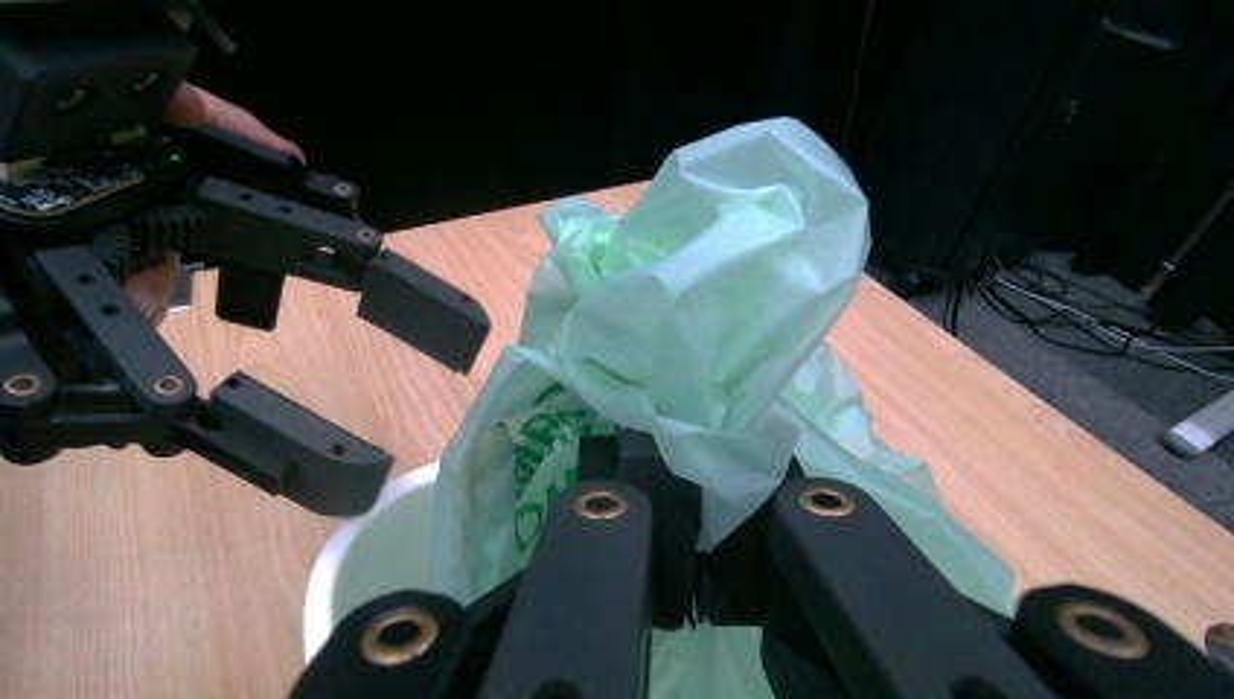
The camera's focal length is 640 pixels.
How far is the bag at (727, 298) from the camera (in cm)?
9.3
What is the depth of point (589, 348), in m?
0.092
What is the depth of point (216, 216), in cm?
17.2
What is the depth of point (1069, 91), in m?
1.275
